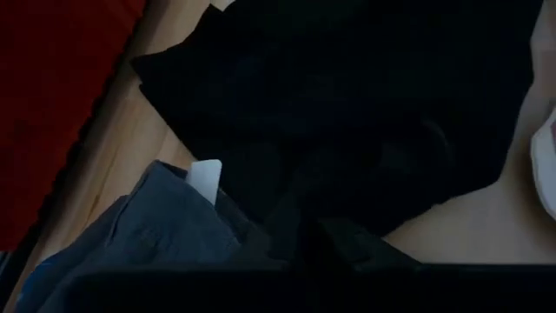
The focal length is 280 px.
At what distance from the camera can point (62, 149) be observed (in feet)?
1.048

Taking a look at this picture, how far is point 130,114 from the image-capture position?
1.238 feet

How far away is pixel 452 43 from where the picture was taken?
0.280 m

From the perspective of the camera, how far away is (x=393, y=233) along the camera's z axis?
0.233m

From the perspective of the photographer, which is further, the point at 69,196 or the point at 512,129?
the point at 69,196

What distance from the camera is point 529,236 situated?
0.205m

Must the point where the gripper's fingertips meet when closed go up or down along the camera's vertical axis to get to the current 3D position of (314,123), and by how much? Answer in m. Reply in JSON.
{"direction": "up", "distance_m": 0.055}

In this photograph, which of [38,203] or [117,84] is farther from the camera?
[117,84]

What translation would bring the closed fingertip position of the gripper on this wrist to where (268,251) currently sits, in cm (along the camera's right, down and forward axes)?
(-1.3, 0.2, -4.6)

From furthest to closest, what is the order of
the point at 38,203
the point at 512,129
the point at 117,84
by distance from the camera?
1. the point at 117,84
2. the point at 38,203
3. the point at 512,129

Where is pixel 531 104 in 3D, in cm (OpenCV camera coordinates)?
(21.8, -4.7, 24.1)

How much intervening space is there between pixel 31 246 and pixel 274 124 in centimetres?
32.6

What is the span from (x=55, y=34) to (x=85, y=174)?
6.49 inches

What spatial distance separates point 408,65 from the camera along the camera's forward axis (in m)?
0.285

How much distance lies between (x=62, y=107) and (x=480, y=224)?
426 millimetres

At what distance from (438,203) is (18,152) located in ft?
1.308

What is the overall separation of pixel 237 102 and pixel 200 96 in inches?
2.06

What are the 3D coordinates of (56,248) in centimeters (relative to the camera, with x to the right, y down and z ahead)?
(-26.3, 10.5, 32.6)

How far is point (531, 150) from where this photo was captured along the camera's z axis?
0.215m

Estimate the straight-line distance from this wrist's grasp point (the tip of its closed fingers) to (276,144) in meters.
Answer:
0.187

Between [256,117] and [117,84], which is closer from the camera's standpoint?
[256,117]

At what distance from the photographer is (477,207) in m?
0.222

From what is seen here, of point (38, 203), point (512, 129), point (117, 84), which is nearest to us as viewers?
point (512, 129)

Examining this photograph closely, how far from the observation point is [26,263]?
329 mm

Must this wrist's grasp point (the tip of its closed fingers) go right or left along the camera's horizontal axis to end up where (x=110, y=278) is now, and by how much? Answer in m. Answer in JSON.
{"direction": "left", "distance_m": 0.032}

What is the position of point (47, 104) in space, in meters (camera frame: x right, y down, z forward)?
(-0.249, -0.058, 0.297)

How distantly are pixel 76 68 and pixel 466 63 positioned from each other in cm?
41.8
